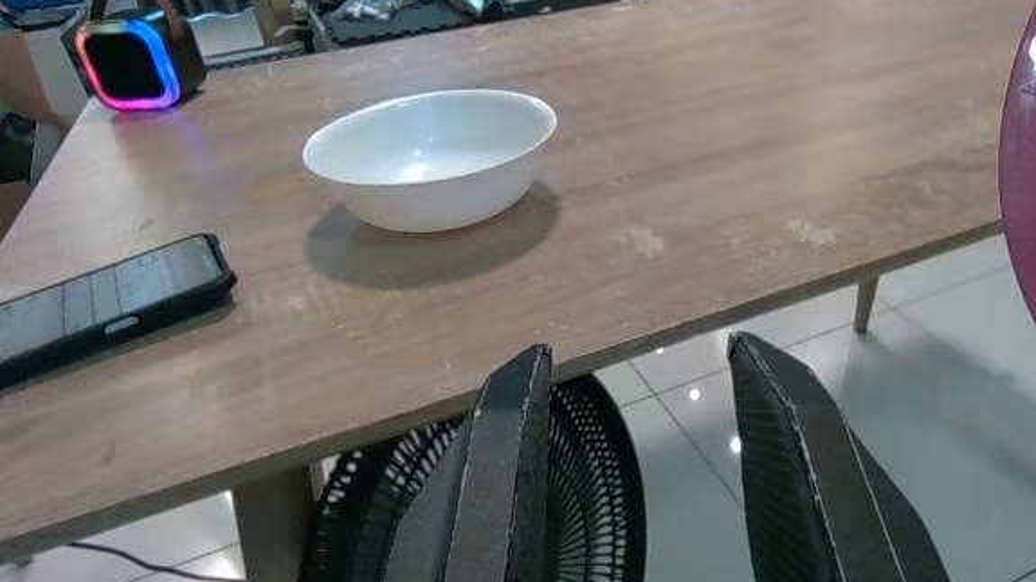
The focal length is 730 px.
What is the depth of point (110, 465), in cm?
28.1
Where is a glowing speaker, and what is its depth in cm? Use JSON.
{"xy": [132, 60], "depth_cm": 65.8}
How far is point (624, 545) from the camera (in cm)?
62.7
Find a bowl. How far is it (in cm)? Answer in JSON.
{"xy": [427, 154], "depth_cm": 48.6}
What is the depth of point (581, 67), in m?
0.702
